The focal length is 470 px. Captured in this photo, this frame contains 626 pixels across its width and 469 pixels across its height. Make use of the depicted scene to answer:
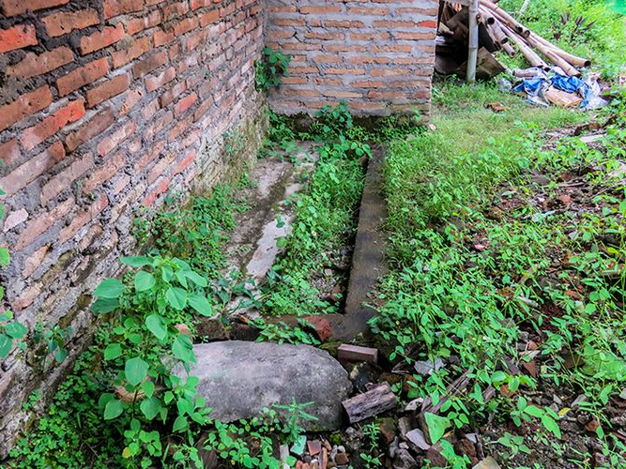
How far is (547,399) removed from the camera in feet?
6.91

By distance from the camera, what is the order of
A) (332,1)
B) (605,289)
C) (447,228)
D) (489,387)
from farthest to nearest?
(332,1) > (447,228) > (605,289) > (489,387)

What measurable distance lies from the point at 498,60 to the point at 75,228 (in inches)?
254

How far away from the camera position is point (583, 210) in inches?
128

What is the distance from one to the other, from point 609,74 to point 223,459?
268 inches

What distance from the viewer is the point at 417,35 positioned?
437cm

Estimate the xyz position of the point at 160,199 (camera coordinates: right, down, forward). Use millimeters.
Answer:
(-882, -203, 2740)

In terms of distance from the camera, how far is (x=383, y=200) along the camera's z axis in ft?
11.9

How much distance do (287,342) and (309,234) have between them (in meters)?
0.98

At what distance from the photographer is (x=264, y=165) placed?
4.23 meters

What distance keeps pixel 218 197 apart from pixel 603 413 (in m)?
2.58

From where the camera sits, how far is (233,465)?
71.3 inches

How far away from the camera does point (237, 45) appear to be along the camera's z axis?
151 inches

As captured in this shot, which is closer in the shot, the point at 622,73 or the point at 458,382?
the point at 458,382

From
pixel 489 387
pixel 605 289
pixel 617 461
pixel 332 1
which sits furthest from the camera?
pixel 332 1

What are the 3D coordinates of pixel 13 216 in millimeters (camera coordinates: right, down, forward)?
(-1060, -65, 1690)

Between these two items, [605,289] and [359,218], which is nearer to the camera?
[605,289]

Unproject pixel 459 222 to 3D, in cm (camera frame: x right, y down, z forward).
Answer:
(102, -8, 326)

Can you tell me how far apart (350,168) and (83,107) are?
2577 mm

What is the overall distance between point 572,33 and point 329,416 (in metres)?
8.51

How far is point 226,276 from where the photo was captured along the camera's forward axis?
9.32 feet

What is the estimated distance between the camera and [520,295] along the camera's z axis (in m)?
2.57

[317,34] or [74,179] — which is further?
[317,34]
